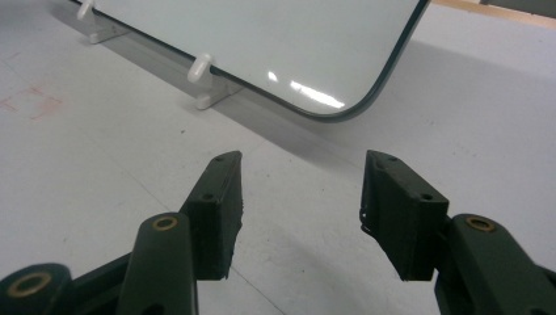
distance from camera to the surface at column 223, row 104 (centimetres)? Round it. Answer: ~22cm.
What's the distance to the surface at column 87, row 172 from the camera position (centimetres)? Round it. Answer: ~18cm.
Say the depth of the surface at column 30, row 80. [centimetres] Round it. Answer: ~24cm.
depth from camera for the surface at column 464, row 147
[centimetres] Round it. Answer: ~19cm.
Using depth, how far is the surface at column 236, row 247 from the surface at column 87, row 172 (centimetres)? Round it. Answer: ~11cm.
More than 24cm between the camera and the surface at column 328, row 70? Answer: No.
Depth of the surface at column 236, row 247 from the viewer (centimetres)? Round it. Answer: ~14cm.
